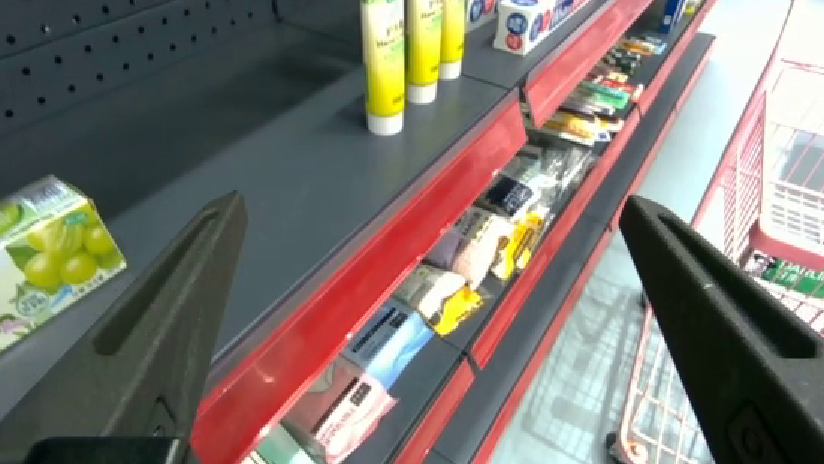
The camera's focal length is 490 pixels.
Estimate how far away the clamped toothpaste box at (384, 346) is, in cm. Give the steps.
Physical size ≈ 11.5 cm
Endpoints: (365, 370), (414, 311)
Size in the image = sqrt((414 - 365)^2 + (370 - 311)^2) = 77 px
Distance = focal length * physical size / size in the image = 490 * 11.5 / 77 = 73.2 cm
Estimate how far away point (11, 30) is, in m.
0.388
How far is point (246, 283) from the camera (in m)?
0.277
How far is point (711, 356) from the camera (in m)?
0.095
